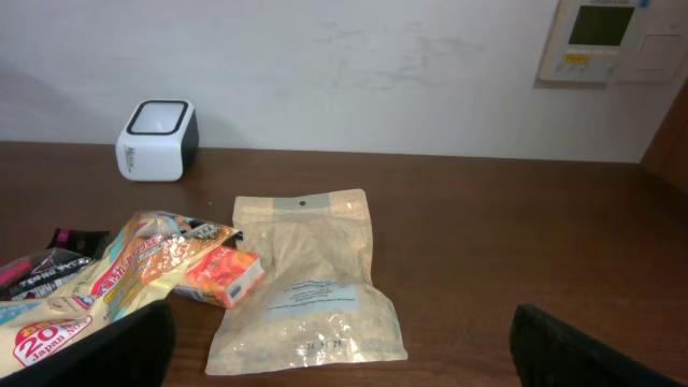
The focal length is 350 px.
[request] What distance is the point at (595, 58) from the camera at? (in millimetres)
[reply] 565 mm
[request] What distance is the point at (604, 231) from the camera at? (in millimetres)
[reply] 439 mm
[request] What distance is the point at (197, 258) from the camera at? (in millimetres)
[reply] 309 mm
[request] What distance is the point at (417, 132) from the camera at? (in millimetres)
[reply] 627 mm
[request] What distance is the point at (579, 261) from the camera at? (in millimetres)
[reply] 383 mm
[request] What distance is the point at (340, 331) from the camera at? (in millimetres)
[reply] 262 mm
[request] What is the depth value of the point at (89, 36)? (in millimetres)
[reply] 542 mm
